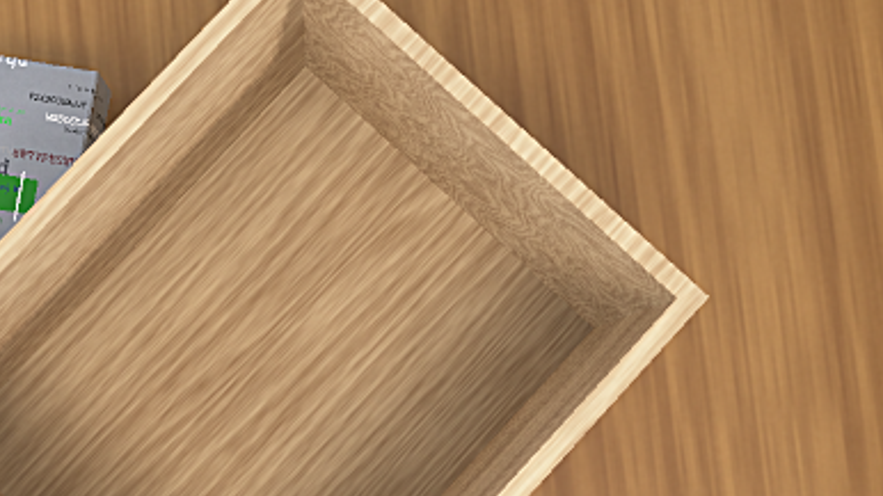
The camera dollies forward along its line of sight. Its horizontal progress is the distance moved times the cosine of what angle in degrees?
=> 81 deg
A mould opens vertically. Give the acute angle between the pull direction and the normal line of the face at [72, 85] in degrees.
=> 0 deg
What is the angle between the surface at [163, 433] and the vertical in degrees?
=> 90 deg
